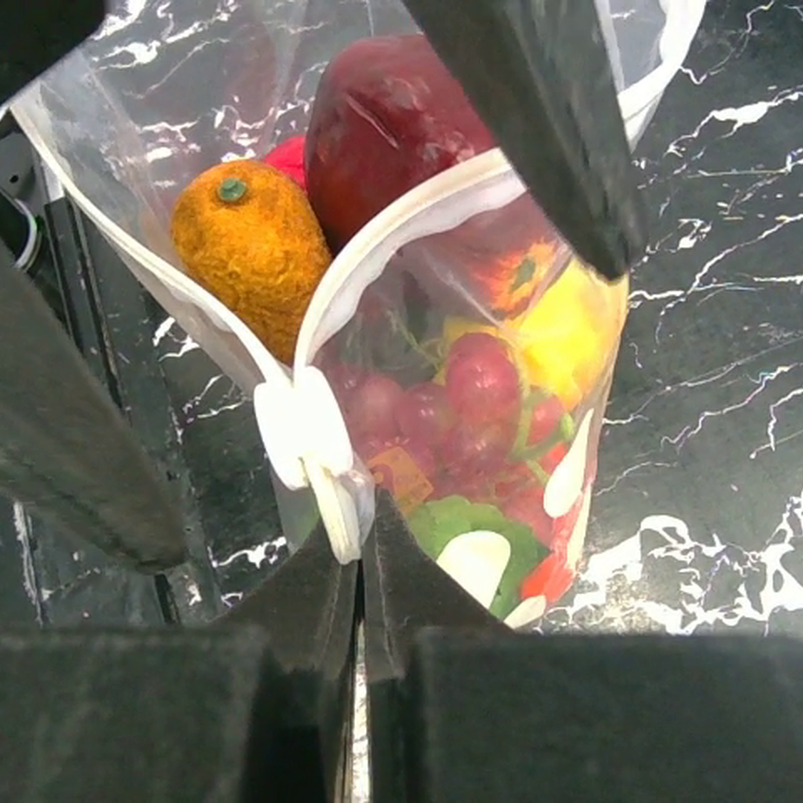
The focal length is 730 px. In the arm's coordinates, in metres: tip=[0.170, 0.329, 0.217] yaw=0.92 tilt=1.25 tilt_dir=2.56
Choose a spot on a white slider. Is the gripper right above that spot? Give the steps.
White slider: pixel (301, 432)
Where the gripper would land: (361, 501)
Error right in the picture ≈ 0.001 m
Error up in the picture ≈ -0.001 m
Picture right, in the arm's axes = (cos(yaw), sin(yaw)) = (cos(0.92), sin(0.92)) = (0.606, 0.796)
Picture up, in the arm's axes = (-sin(yaw), cos(yaw)) = (-0.796, 0.606)
Move = error right * picture right + error up * picture up = 0.001 * (0.606, 0.796) + (-0.001) * (-0.796, 0.606) = (0.001, 0.000) m
New position = tip + move = (0.170, 0.329) + (0.001, 0.000) = (0.171, 0.329) m
Distance to move = sqrt(0.001^2 + 0.000^2) = 0.001 m
Lined up (within 0.02 m)? 0.001 < 0.02, so yes
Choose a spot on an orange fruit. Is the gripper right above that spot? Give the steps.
Orange fruit: pixel (246, 243)
Where the gripper would land: (361, 501)
Error right in the picture ≈ -0.032 m
Error up in the picture ≈ 0.071 m
Picture right, in the arm's axes = (cos(yaw), sin(yaw)) = (cos(0.92), sin(0.92)) = (0.606, 0.796)
Picture up, in the arm's axes = (-sin(yaw), cos(yaw)) = (-0.796, 0.606)
Move = error right * picture right + error up * picture up = -0.032 * (0.606, 0.796) + 0.071 * (-0.796, 0.606) = (-0.076, 0.018) m
New position = tip + move = (0.170, 0.329) + (-0.076, 0.018) = (0.094, 0.347) m
Distance to move = sqrt((-0.076)^2 + 0.018^2) = 0.078 m
Lined up (within 0.02 m)? 0.078 >= 0.02, so no
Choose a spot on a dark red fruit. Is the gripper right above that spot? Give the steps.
Dark red fruit: pixel (388, 117)
Where the gripper would land: (361, 501)
Error right in the picture ≈ 0.007 m
Error up in the picture ≈ 0.100 m
Picture right, in the arm's axes = (cos(yaw), sin(yaw)) = (cos(0.92), sin(0.92)) = (0.606, 0.796)
Picture up, in the arm's axes = (-sin(yaw), cos(yaw)) = (-0.796, 0.606)
Move = error right * picture right + error up * picture up = 0.007 * (0.606, 0.796) + 0.100 * (-0.796, 0.606) = (-0.075, 0.066) m
New position = tip + move = (0.170, 0.329) + (-0.075, 0.066) = (0.095, 0.395) m
Distance to move = sqrt((-0.075)^2 + 0.066^2) = 0.100 m
Lined up (within 0.02 m)? 0.100 >= 0.02, so no
